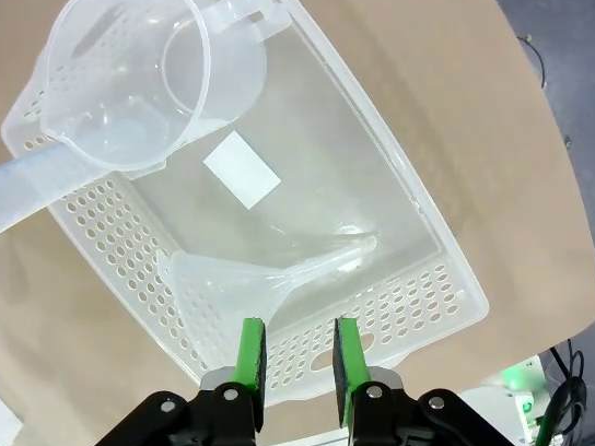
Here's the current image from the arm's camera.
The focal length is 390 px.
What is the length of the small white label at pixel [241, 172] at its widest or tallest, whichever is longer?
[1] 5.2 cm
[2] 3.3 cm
[1]
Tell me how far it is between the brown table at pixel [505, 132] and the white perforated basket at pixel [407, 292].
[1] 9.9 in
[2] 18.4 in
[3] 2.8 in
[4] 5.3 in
[4]
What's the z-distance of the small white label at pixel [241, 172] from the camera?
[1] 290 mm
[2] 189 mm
[1]
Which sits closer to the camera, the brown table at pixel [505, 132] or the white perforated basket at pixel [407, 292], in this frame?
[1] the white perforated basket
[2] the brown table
[2]
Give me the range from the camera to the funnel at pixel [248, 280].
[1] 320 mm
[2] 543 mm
[1]
